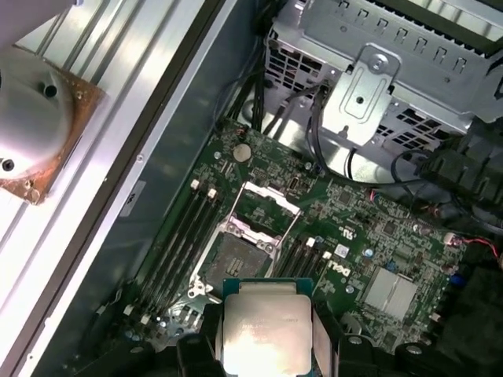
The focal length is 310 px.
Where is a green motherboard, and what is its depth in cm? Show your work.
Position in the image: (380, 265)
Edge pixels: (172, 208), (421, 332)
Size in pixels = sqrt((421 - 172)^2 + (332 - 208)^2) = 278 px
Actual size: about 29.8 cm
Depth = focal length * actual size / size in pixels = 310 * 29.8 / 278 = 33.2 cm
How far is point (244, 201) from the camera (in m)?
0.342
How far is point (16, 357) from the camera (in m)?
0.186
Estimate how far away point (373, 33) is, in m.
0.271
